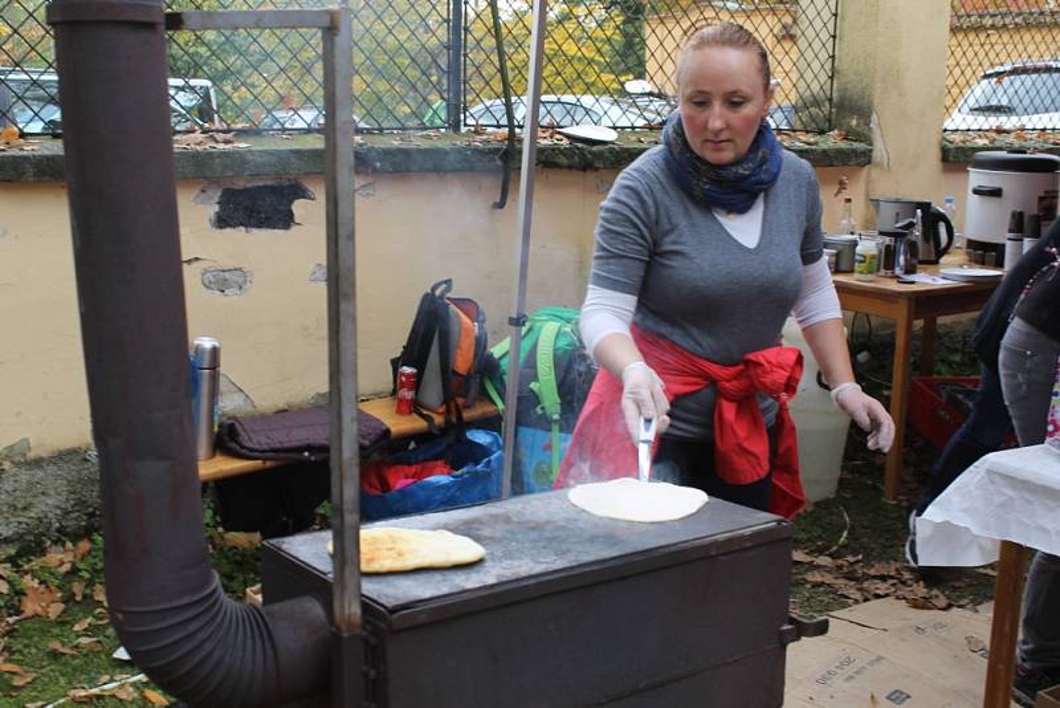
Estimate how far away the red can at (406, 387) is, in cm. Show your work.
Edges: (407, 365), (404, 415)
True size ≈ 20.4 cm
Size in pixels = √((407 − 404)² + (415 − 365)²) = 50 px
Focal length ≈ 1140 px
Depth = focal length × true size ÷ size in pixels = 1140 × 20.4 ÷ 50 = 465.1 cm
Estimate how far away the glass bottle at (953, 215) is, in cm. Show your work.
Edges: (945, 194), (955, 245)
True size ≈ 31.1 cm
Size in pixels = √((955 − 945)² + (245 − 194)²) = 52 px
Depth = focal length × true size ÷ size in pixels = 1140 × 31.1 ÷ 52 = 681.8 cm
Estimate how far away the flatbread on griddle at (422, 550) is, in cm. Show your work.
Edges: (358, 557), (485, 548)
True size ≈ 19.5 cm
Size in pixels = √((485 − 358)² + (557 − 548)²) = 127 px
Depth = focal length × true size ÷ size in pixels = 1140 × 19.5 ÷ 127 = 175.0 cm
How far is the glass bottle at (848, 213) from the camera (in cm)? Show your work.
Edges: (847, 192), (847, 234)
True size ≈ 22.7 cm
Size in pixels = 234 − 192 = 42 px
Depth = focal length × true size ÷ size in pixels = 1140 × 22.7 ÷ 42 = 616.1 cm
